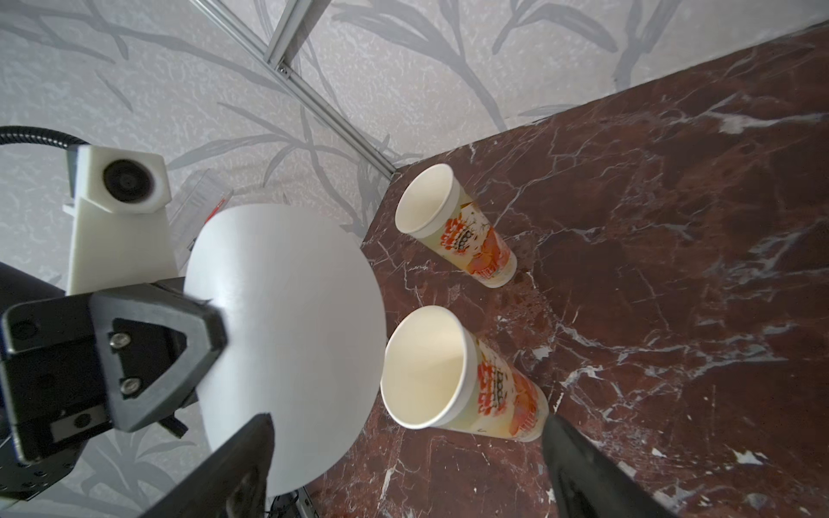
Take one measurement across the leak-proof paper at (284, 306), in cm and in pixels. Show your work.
Real size ≈ 11.5 cm
Edges: (272, 203), (307, 483)
Size in pixels = √((307 - 272)² + (483 - 203)²) = 282 px
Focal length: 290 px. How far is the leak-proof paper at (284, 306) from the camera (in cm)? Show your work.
Distance from the camera = focal length × real size / size in pixels = 290 × 11.5 / 282 = 11.8 cm
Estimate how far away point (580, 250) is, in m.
0.354
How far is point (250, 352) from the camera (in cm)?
12.1
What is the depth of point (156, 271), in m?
0.179
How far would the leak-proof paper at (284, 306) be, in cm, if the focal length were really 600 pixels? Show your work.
Distance from the camera = focal length × real size / size in pixels = 600 × 11.5 / 282 = 24.5 cm
